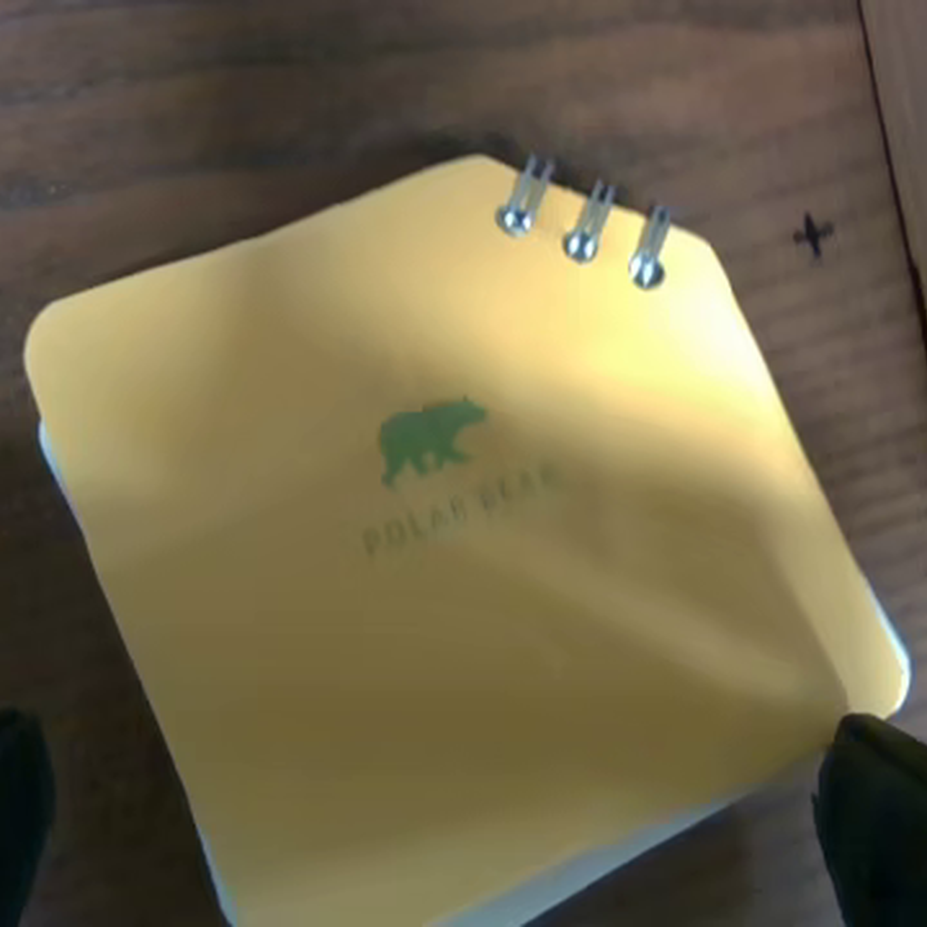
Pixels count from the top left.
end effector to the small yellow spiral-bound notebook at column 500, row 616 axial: 0.016 metres
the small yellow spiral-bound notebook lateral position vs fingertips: Right: 0.010 metres
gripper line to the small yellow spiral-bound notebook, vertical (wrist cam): Up: 0.008 metres
